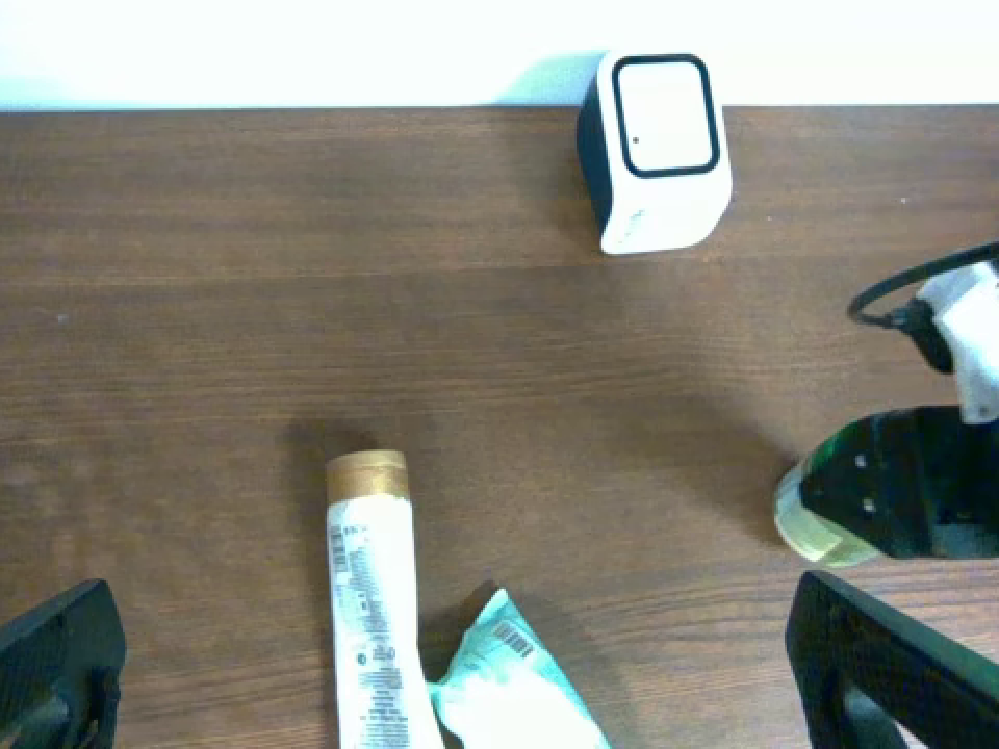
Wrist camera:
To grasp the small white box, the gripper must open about 4 in.
